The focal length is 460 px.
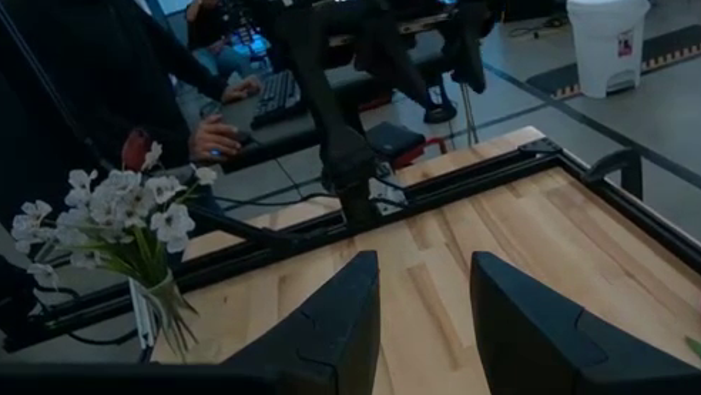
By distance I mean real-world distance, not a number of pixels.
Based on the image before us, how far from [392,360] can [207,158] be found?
79.1 centimetres

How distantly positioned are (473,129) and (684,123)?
3.720ft

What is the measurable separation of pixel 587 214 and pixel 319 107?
1.437ft

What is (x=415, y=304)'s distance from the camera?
24.82 inches

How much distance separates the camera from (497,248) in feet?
2.200

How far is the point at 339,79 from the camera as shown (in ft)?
3.786

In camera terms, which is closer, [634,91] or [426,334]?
[426,334]

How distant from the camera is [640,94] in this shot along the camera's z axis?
106.18 inches

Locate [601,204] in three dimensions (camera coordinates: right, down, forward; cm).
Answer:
(38.5, 1.1, 68.1)

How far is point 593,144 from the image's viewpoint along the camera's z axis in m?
2.384

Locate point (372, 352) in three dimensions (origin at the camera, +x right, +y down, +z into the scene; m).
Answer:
(0.005, 0.031, 0.092)

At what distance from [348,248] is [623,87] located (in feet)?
9.071

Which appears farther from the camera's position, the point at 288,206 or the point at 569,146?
the point at 569,146

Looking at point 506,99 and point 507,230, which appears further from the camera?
point 506,99

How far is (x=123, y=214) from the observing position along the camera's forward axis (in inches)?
20.07

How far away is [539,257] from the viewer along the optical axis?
630mm

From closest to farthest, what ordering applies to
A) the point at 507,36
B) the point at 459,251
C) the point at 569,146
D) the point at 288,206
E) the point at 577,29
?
the point at 459,251
the point at 288,206
the point at 569,146
the point at 577,29
the point at 507,36

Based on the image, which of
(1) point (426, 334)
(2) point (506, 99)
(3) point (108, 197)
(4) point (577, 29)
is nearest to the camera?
(3) point (108, 197)

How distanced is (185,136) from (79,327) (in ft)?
1.699

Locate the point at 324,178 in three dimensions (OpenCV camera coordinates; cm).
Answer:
(-4.3, -3.1, 78.3)

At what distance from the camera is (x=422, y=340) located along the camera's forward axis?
1.885 ft

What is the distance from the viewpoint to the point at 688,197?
1.822m
